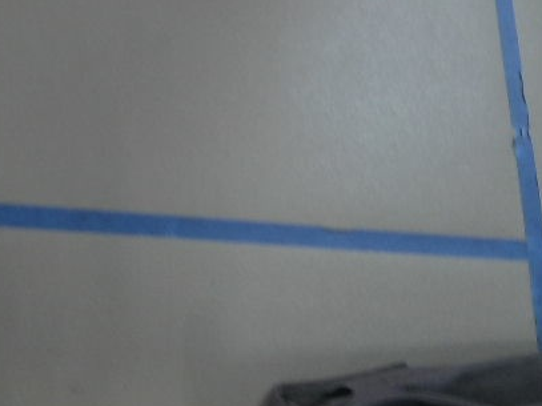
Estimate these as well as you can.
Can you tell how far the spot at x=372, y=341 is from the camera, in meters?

0.244

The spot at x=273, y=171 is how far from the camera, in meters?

0.255

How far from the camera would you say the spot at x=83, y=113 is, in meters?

0.244

